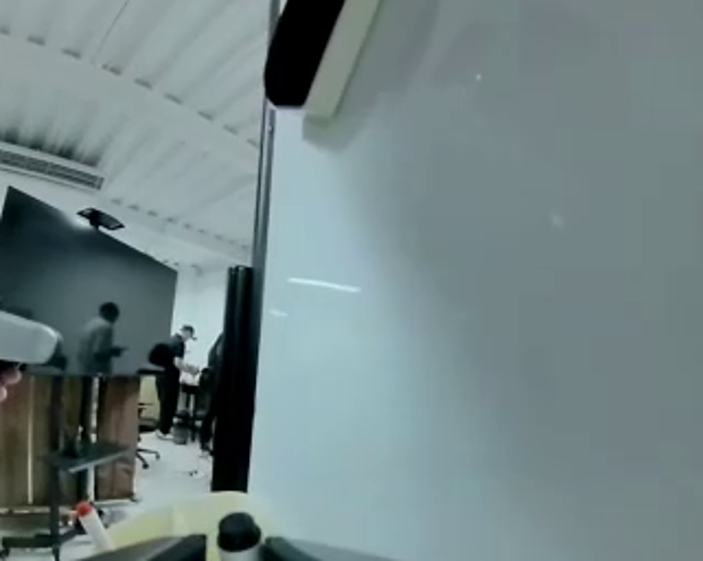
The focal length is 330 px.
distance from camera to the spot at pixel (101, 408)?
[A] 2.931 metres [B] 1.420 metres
[B] 1.420 metres
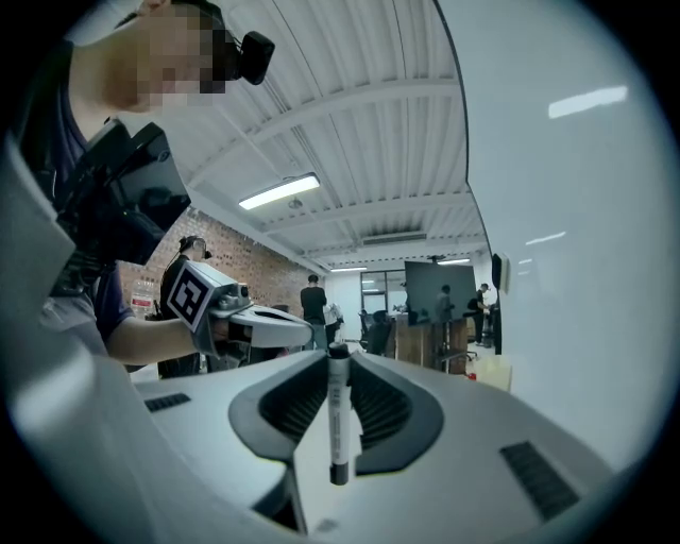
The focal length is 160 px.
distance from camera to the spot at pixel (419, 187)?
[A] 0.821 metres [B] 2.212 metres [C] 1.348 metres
[B] 2.212 metres
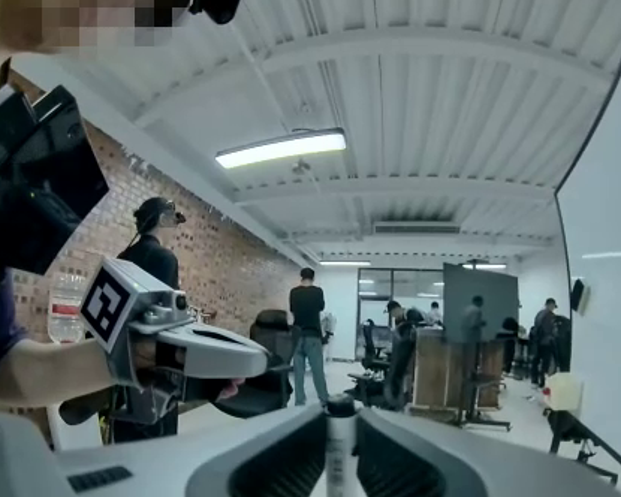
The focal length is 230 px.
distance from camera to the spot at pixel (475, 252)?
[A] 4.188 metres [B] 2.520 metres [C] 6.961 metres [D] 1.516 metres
[A] 4.188 metres
